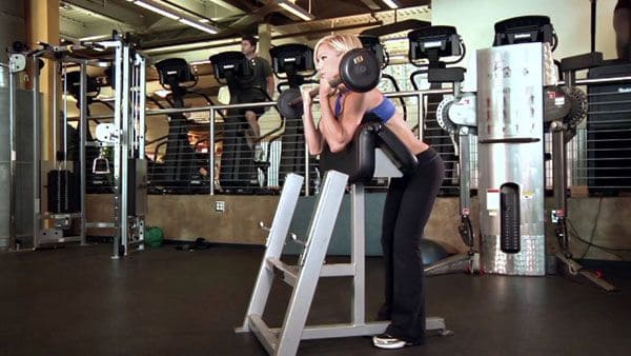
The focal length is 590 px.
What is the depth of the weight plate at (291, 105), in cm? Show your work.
Opposite edges: (290, 87), (290, 119)
Real span ≈ 13.8 cm
Span in pixels = 119 − 87 = 32 px
Depth = focal length × real span / span in pixels = 590 × 13.8 / 32 = 254.4 cm
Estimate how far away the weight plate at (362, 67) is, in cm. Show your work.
Opposite edges: (360, 47), (360, 92)
Real span ≈ 15.0 cm
Span in pixels = 92 − 47 = 45 px
Depth = focal length × real span / span in pixels = 590 × 15.0 / 45 = 196.7 cm
